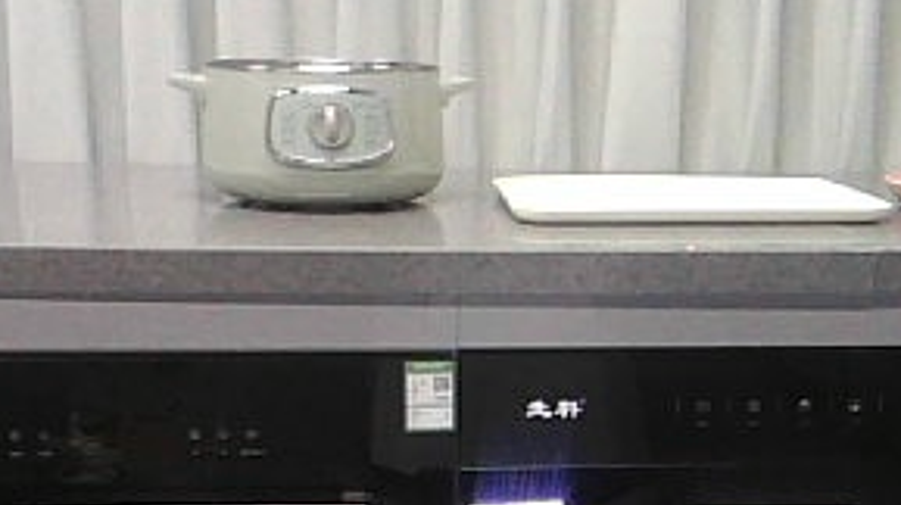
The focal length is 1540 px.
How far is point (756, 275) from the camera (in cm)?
134.9
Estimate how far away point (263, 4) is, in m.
1.845
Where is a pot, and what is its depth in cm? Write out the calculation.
Location: (307, 132)
Edge pixels: (201, 134), (441, 134)
Size in the image = 441 − 201 = 240 px
Real size ≈ 23.5 cm
Distance from the camera = focal length × real size / size in the image = 1540 × 23.5 / 240 = 150.8 cm
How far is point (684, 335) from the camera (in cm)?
136.1
